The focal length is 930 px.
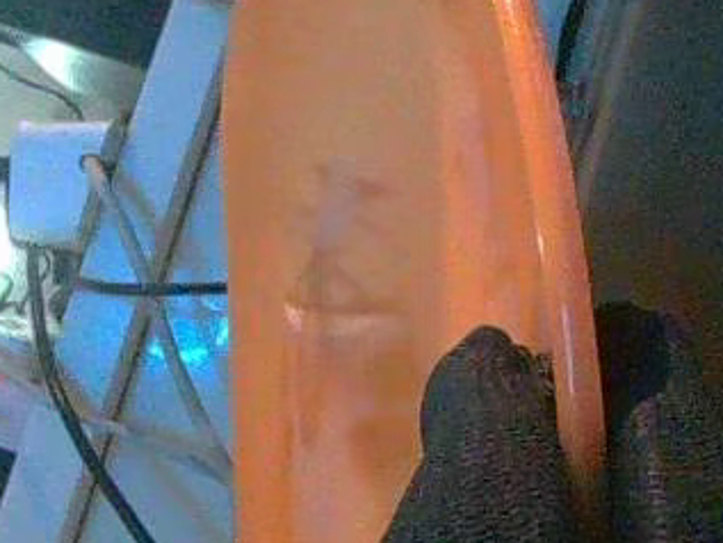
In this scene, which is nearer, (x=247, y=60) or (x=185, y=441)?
(x=247, y=60)

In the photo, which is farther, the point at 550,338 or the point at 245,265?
the point at 245,265

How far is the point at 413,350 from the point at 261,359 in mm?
89

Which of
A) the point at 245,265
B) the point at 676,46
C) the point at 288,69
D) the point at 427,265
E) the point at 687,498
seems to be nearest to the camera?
the point at 687,498

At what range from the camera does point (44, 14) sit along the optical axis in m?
0.64

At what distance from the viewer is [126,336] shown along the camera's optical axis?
535 millimetres

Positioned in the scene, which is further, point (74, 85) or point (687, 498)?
point (74, 85)

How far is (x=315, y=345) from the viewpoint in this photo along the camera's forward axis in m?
0.24

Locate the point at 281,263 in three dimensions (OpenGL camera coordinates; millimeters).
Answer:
(-21, 2, -258)

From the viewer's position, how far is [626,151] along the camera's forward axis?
473 mm

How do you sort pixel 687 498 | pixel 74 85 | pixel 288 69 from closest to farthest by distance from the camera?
pixel 687 498, pixel 288 69, pixel 74 85

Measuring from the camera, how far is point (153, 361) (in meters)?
0.54

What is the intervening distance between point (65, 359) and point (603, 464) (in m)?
0.50

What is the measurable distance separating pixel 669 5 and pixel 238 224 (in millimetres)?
313

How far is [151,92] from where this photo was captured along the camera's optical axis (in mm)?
546

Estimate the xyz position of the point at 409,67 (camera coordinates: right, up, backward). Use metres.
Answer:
(0.010, 0.038, -0.176)

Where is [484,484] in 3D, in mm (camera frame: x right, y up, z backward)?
(10, -16, -70)

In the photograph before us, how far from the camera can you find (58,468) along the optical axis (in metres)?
0.52

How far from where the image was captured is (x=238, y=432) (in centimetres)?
27.9

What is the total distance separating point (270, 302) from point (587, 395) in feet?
0.64

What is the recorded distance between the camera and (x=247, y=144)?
26.1 centimetres

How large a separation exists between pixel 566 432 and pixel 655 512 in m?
0.01

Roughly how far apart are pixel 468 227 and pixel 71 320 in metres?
0.42
